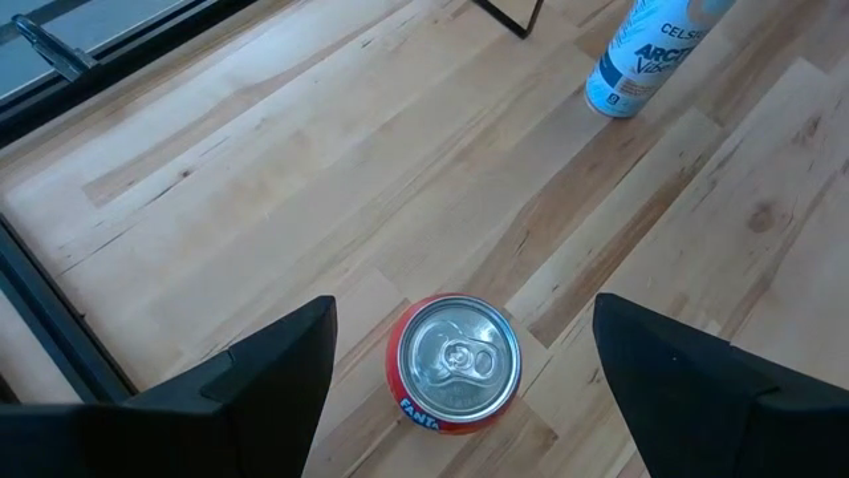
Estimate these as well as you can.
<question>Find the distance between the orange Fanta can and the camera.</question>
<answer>187 millimetres</answer>
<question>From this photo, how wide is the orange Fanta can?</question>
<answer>60 millimetres</answer>
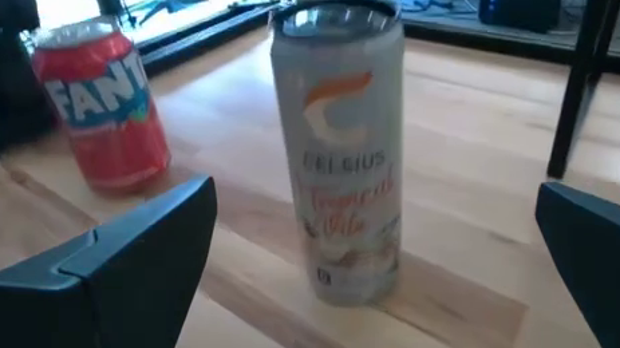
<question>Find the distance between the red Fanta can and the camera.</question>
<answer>290 millimetres</answer>
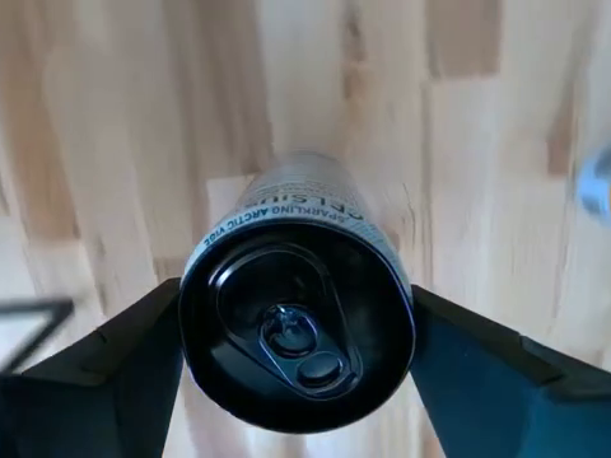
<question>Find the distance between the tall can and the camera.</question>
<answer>91 millimetres</answer>
